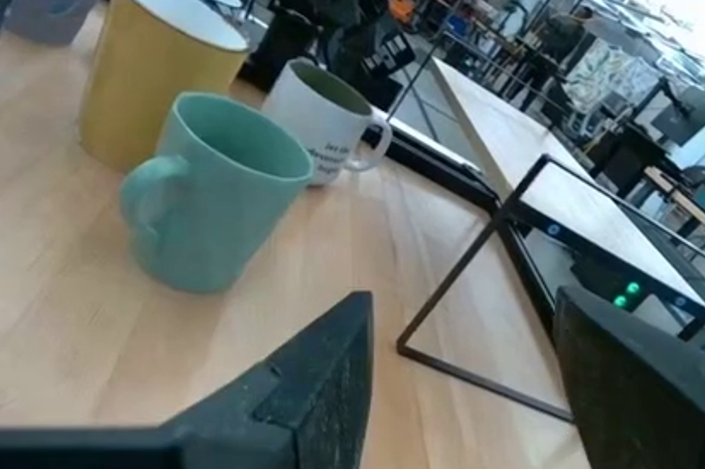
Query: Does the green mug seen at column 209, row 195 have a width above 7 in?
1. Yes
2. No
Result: 2.
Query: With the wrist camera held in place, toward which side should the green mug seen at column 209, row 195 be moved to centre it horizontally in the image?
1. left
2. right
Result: 2.
